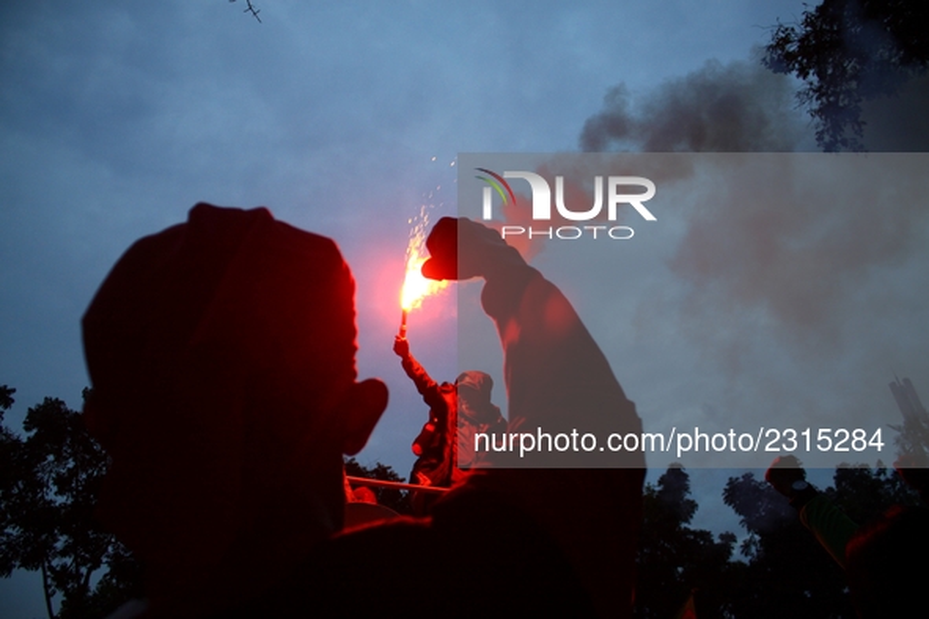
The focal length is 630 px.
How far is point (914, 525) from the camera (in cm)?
144.6
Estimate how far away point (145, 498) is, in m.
0.73
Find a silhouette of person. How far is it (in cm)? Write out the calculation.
Position in the image: (450, 420)
Opposite edges: (404, 338), (453, 481)
Apparent span = sqrt((453 - 404)^2 + (481 - 338)^2) = 151 px
Real span: about 95.0 cm
Distance from the camera = focal length * real span / apparent span = 630 * 95.0 / 151 = 396.4 cm
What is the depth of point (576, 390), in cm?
83.7
